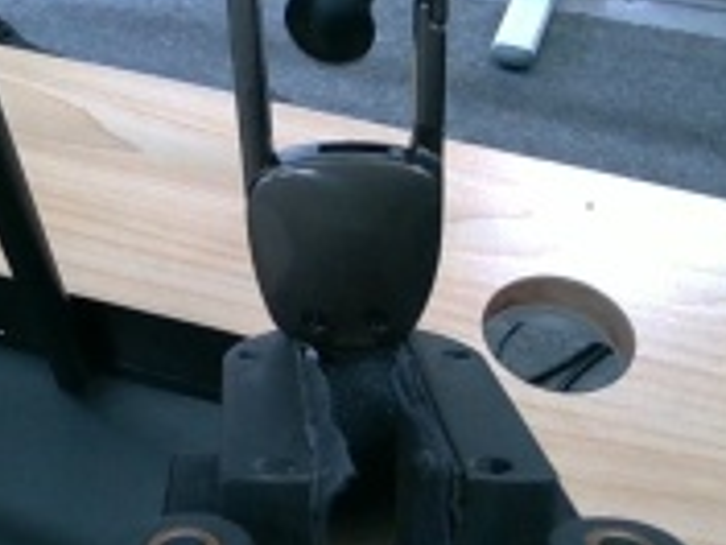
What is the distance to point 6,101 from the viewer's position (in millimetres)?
375

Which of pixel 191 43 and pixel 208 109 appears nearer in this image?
pixel 208 109

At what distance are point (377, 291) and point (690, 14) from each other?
1.694 metres

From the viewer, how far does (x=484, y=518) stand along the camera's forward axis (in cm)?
7.8

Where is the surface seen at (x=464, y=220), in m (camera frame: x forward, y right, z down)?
(0.339, 0.036, -0.018)

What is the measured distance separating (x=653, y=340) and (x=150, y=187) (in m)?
0.189

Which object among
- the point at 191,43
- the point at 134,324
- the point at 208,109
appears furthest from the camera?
the point at 191,43

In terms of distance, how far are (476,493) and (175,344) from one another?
199 mm

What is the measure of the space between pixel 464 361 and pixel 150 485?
6.76 inches

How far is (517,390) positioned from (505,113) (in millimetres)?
1199

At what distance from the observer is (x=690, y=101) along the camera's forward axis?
148.3 centimetres

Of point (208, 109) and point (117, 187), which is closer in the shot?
point (117, 187)

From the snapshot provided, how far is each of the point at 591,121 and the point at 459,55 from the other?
249 mm

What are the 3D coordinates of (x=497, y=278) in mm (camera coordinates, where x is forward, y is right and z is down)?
(317, 45, 3)

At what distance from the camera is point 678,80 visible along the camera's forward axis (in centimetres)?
151.8

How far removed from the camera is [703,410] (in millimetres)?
287

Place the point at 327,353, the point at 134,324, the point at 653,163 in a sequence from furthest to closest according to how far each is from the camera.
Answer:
the point at 653,163 → the point at 134,324 → the point at 327,353

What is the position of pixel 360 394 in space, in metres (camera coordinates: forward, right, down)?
(0.100, 0.000, 0.014)

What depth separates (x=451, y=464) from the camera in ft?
0.266

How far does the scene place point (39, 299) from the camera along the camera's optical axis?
0.786ft

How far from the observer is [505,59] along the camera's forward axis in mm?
1508

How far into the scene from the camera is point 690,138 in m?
1.423

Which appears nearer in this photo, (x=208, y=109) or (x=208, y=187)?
(x=208, y=187)
